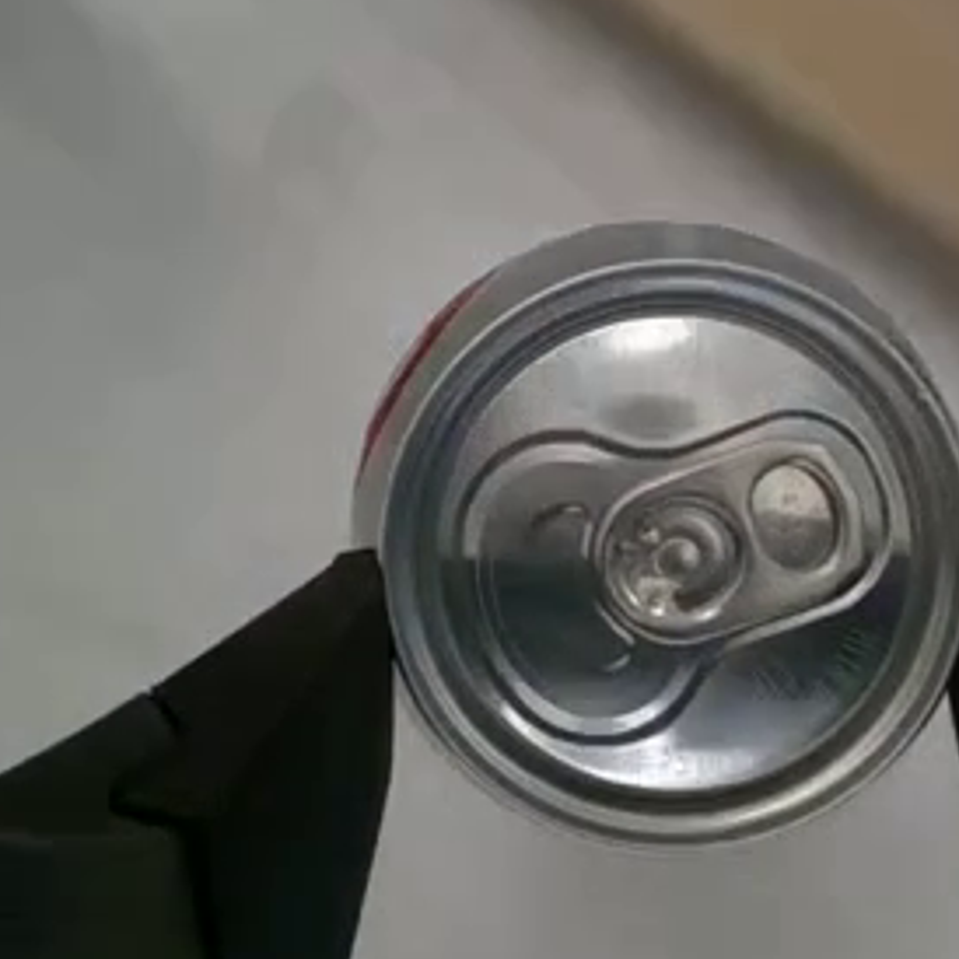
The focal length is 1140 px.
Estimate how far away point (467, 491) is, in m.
0.107
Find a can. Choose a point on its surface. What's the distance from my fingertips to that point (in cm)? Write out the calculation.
Where the fingertips would meet: pixel (679, 609), depth ≈ 10.9 cm
Can: pixel (670, 523), depth ≈ 10.6 cm
Forward = object depth - fingertip depth = 10.6 - 10.9 = -0.3 cm
Right of the fingertips ≈ -0.1 cm
Down from the fingertips ≈ -0.8 cm
Distance = √(forward² + right² + down²) = √((-0.3)² + (-0.1)² + (-0.8)²) = 0.9 cm
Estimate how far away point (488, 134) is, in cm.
40.7
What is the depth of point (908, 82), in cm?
33.1
